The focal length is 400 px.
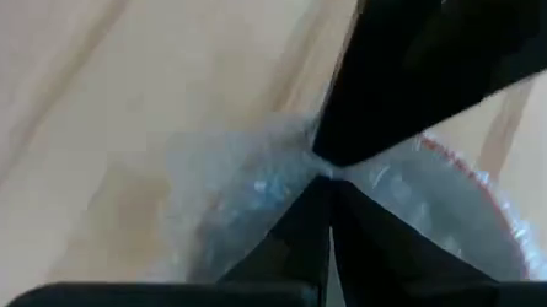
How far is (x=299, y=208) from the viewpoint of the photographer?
3.44 inches

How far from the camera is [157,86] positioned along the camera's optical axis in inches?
6.66

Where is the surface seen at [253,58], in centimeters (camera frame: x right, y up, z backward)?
(-0.8, 4.2, -17.4)

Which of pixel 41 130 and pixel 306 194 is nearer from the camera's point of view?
pixel 306 194

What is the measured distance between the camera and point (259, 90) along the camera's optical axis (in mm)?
174

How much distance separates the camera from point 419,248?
2.66 inches

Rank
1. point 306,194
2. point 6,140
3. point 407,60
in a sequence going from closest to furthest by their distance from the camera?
1. point 407,60
2. point 306,194
3. point 6,140

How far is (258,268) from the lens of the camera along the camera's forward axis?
6.3cm

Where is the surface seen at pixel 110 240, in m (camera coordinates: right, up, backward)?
(-0.065, -0.035, -0.167)

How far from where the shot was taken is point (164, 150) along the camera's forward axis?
0.17 meters

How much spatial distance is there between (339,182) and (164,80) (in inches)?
3.89

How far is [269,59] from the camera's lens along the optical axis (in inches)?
6.86

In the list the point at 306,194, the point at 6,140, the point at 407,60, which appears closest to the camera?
the point at 407,60

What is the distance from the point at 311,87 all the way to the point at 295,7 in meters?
0.04

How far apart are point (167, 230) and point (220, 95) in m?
0.06

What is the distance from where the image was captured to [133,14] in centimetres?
16.8

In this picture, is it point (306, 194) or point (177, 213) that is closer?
point (306, 194)

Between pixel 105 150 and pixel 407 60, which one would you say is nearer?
pixel 407 60

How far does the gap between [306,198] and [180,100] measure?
3.76 inches

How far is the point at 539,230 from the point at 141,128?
7.54 inches

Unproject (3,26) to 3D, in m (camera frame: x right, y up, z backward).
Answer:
(-0.106, 0.050, -0.162)

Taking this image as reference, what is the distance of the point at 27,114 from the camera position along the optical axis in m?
0.16
